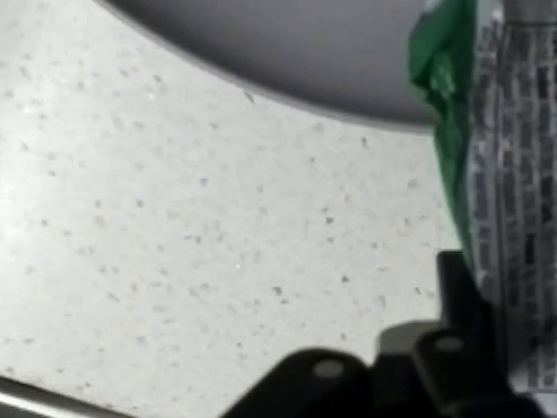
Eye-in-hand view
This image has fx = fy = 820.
Which has the larger depth value, the surface at (196, 398) or the surface at (538, 316)? The surface at (196, 398).
How far off is the surface at (36, 316) from whoever took this picture? Around 0.279 metres.
So which is further, the surface at (314, 50) or the surface at (199, 237)? The surface at (199, 237).
